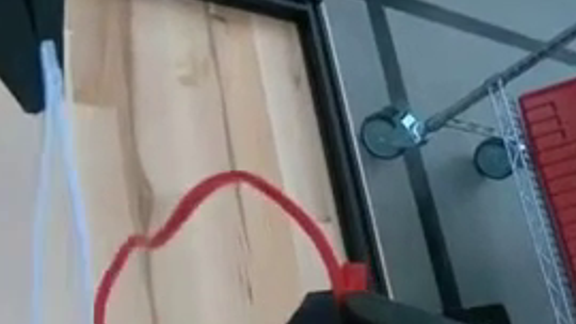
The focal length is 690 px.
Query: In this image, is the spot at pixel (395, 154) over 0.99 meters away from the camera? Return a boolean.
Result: true
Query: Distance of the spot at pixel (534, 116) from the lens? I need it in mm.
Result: 1457 millimeters
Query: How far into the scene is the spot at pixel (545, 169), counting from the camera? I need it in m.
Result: 1.41 meters
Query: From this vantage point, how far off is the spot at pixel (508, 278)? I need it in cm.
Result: 186 centimeters
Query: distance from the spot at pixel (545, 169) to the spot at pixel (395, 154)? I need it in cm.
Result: 40 centimeters
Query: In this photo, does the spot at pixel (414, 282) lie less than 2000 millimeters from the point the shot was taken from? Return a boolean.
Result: true
